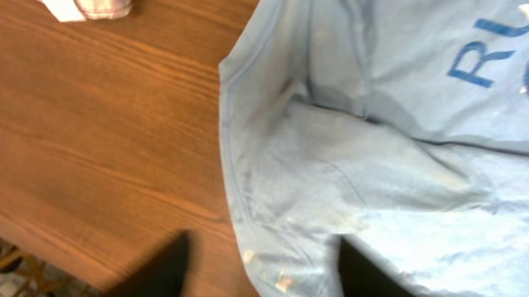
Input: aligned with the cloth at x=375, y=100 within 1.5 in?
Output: no
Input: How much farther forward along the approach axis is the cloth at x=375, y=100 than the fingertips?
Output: 14.4 cm more.
